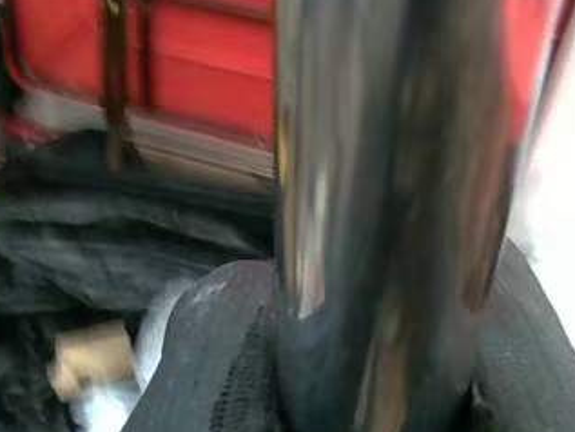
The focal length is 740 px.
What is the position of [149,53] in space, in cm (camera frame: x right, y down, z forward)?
(-21.6, -25.5, 113.5)

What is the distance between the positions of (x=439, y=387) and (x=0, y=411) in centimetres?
92.7

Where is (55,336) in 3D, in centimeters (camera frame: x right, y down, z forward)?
(-28.5, 14.6, 91.3)

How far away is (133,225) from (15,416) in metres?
0.27

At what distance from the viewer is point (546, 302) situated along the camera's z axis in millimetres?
81

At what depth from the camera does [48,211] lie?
0.89m

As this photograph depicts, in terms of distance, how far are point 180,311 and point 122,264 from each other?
804mm

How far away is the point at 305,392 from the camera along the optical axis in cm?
6.6

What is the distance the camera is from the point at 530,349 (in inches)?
2.81

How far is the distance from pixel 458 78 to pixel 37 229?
87.9 centimetres

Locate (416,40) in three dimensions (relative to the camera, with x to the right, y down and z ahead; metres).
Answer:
(0.010, -0.014, 0.060)

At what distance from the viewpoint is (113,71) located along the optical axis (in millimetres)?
1099

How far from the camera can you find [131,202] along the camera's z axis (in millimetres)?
897

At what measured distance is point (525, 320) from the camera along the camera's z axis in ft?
0.25

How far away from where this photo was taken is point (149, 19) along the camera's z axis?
1.10 meters

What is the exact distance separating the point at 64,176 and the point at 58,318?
0.17 metres

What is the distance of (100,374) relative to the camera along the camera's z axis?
2.935 feet
